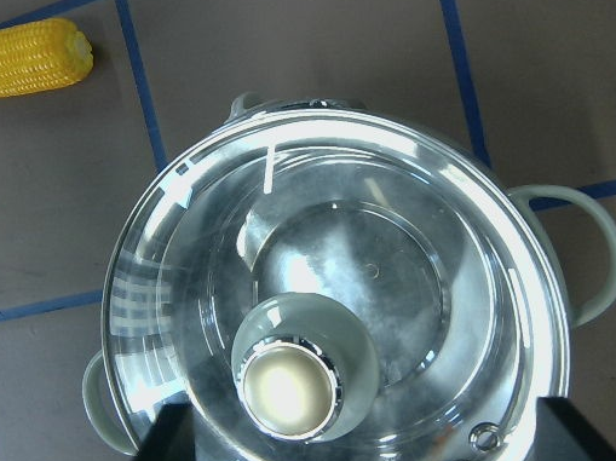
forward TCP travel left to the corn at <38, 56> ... 0.27 m.
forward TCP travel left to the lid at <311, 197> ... 0.21 m.
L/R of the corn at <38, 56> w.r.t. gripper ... Left.
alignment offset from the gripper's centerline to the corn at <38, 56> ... 0.22 m to the left, then 0.14 m up.
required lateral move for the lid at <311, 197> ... Left.
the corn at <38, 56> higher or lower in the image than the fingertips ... Higher.
